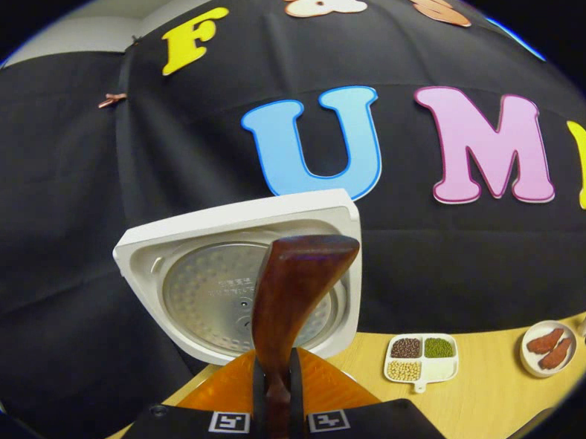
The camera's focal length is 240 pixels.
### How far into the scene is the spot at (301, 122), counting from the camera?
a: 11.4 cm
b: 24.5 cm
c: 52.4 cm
c: 52.4 cm

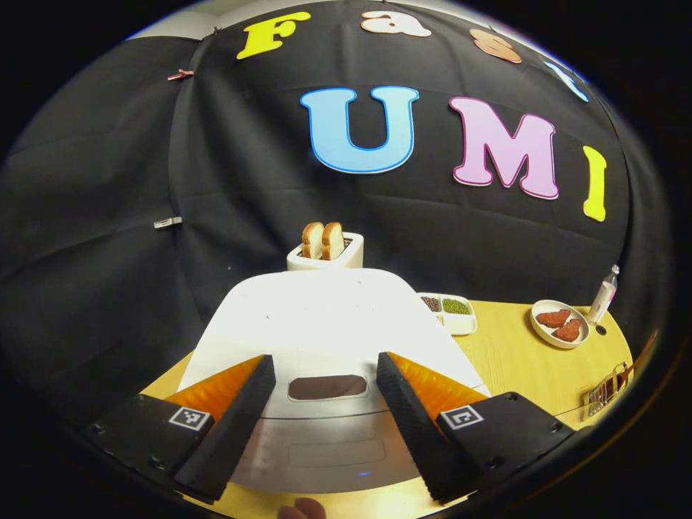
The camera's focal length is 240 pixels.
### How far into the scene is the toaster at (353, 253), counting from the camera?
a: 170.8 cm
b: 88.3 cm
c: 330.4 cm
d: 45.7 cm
d: 45.7 cm

